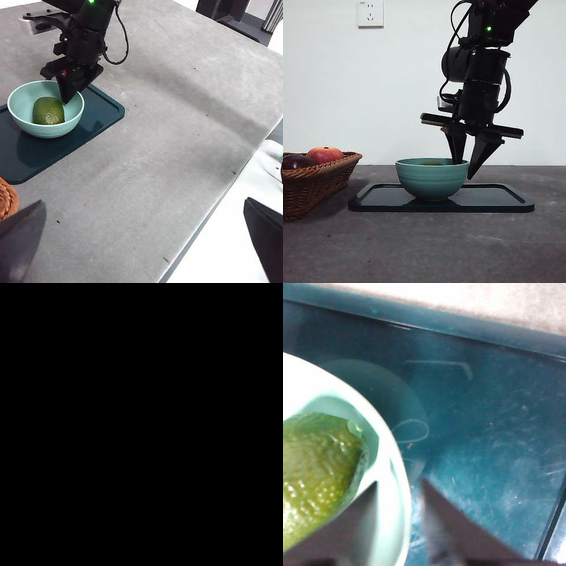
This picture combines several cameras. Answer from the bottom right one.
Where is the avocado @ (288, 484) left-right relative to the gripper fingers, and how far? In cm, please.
left: 4 centimeters
